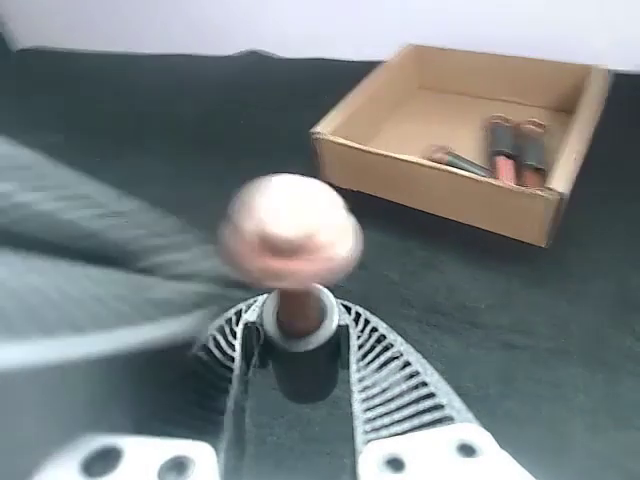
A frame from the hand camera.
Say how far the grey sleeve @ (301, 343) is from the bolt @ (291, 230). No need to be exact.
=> 5 cm.
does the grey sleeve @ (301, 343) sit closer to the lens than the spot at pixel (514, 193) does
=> Yes.
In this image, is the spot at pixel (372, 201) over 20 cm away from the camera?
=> Yes.
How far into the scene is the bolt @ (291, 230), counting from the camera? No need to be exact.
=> 7 cm.
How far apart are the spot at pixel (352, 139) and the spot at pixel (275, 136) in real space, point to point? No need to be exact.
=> 8 cm.
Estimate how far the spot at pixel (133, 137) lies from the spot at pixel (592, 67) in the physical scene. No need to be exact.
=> 39 cm.
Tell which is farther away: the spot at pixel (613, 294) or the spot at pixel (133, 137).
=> The spot at pixel (133, 137).
